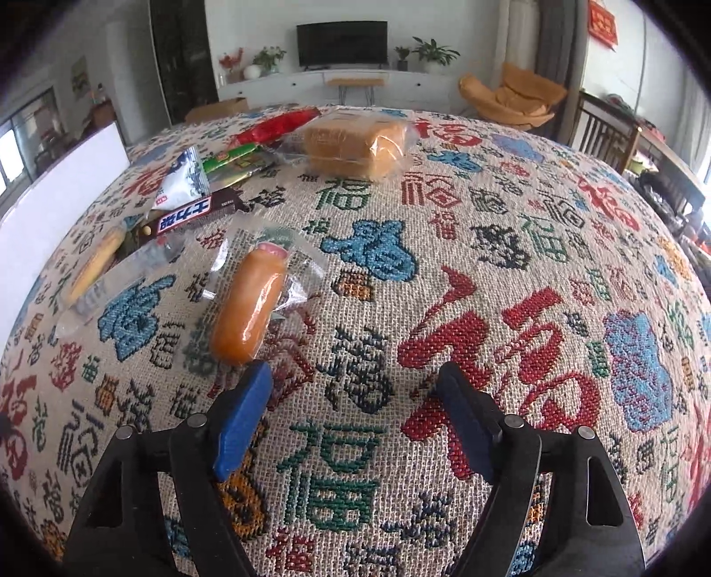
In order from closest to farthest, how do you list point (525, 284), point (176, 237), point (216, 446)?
point (216, 446) → point (525, 284) → point (176, 237)

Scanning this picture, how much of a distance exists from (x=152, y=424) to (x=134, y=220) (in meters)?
0.228

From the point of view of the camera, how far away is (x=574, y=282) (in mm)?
152

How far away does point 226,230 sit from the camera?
192mm

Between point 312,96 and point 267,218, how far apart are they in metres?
2.680

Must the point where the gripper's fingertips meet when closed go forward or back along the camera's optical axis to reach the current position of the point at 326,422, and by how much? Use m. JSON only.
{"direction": "back", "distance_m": 0.023}

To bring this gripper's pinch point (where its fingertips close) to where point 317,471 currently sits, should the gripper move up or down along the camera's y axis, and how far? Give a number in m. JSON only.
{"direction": "down", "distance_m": 0.034}

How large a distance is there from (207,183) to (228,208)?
0.034m

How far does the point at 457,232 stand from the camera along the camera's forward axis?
0.598 feet

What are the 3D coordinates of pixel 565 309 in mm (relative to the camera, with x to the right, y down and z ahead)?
(137, 10, 138)

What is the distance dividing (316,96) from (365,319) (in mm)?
2763

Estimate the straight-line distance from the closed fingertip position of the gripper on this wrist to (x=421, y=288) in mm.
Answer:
60

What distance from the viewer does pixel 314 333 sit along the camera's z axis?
13.4 cm

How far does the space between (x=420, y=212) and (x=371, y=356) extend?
0.394ft

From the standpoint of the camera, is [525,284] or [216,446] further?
[525,284]

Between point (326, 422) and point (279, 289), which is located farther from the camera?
point (279, 289)

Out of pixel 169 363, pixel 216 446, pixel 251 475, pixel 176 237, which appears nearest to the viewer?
pixel 216 446

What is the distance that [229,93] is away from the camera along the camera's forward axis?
2117 millimetres

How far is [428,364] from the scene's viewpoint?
12.3cm

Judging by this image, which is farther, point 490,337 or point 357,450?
point 490,337

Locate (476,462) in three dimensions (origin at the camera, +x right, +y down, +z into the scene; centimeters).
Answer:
(3.8, 5.1, 6.6)

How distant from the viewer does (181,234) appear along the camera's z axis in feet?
0.582

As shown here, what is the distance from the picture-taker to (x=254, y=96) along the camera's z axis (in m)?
2.146

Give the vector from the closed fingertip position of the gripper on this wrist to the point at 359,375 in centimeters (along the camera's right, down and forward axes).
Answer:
(0.2, 0.0, -1.0)

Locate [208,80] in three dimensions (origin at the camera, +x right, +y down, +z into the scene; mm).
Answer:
(-1550, -2317, 1982)

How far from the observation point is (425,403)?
111 mm

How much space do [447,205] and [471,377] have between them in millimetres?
143
